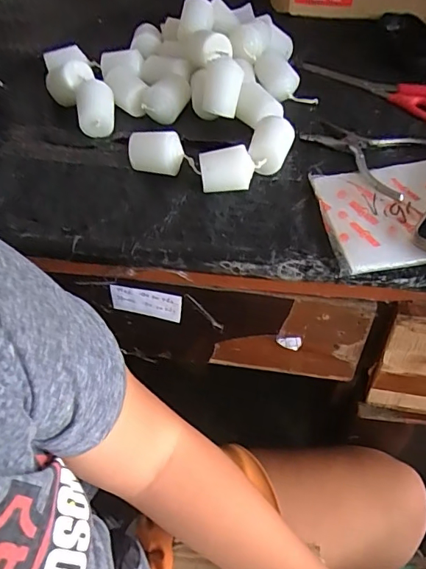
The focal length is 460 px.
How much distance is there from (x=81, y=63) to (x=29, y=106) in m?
0.07

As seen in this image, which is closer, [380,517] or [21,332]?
[21,332]

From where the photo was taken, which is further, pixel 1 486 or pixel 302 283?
pixel 302 283

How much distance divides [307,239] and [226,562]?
28.3cm

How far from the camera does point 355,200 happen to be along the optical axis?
0.41m

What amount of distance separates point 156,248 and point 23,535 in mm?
239

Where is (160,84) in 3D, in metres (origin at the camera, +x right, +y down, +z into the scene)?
(-0.053, -0.206, 0.507)

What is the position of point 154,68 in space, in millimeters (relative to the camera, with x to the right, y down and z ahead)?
(-63, -234, 535)

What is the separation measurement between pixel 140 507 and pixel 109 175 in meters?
0.31

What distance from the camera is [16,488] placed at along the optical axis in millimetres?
214

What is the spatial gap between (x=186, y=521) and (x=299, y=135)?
1.252ft

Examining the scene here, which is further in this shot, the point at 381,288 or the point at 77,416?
the point at 381,288

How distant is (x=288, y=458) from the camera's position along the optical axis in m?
0.50

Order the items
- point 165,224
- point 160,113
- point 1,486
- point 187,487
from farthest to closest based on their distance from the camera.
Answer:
1. point 160,113
2. point 165,224
3. point 187,487
4. point 1,486

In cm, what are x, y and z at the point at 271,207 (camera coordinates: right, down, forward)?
(5.4, -6.7, 42.1)

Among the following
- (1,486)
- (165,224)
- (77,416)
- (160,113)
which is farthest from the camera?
(160,113)

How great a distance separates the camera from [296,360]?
1.491 feet

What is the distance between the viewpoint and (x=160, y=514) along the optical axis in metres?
0.37

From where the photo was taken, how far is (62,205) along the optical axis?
1.443ft

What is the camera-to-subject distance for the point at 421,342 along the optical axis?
1.290 ft

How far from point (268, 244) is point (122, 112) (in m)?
0.24

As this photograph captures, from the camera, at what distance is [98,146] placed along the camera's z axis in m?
0.49

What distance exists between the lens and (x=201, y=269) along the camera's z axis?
39.4 centimetres
